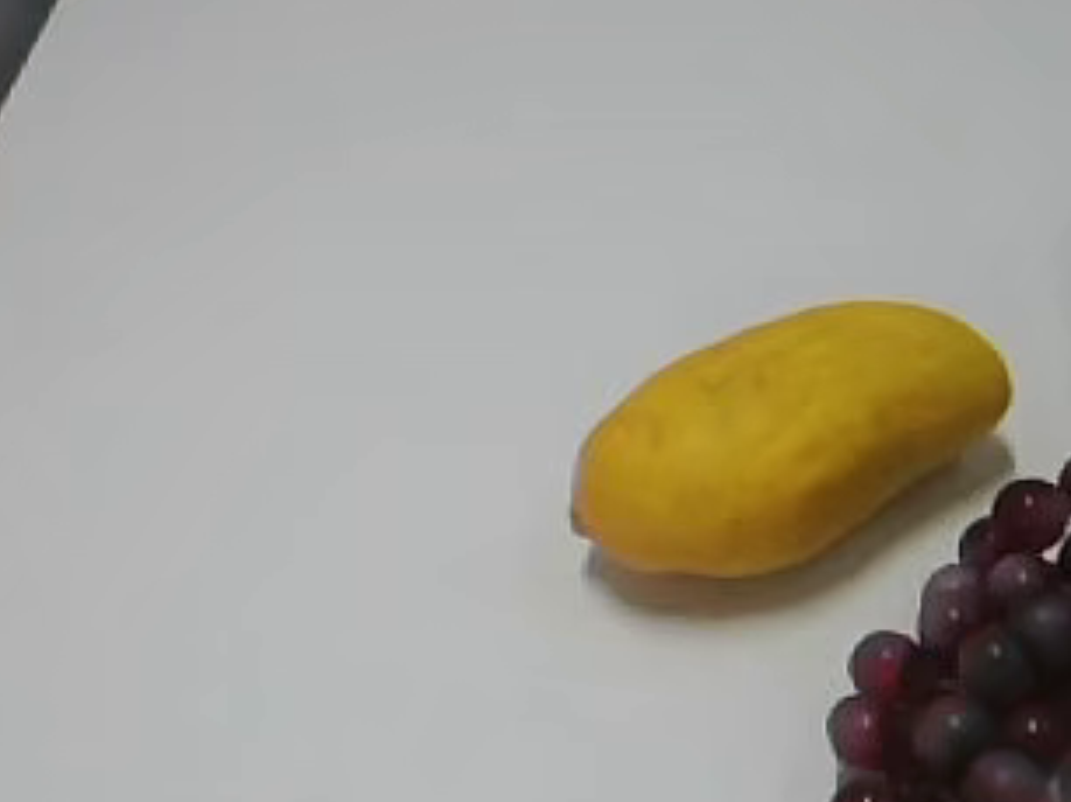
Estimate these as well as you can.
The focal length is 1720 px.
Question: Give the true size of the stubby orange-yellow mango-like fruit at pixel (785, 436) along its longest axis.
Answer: 11.3 centimeters

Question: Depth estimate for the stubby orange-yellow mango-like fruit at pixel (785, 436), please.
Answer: 41.8 centimeters

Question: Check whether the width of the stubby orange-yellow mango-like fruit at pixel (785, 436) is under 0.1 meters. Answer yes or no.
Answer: Yes

